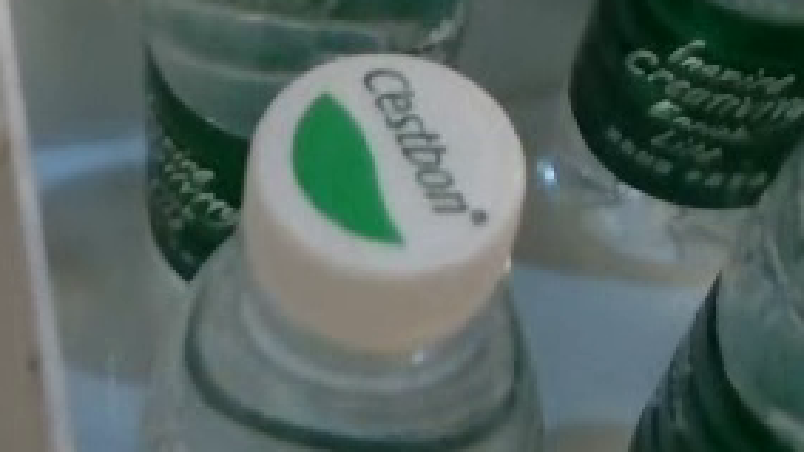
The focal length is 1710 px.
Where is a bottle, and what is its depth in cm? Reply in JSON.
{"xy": [345, 436], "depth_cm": 21.8}
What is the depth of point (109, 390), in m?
0.392
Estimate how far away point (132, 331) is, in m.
0.401
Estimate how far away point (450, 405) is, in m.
0.219
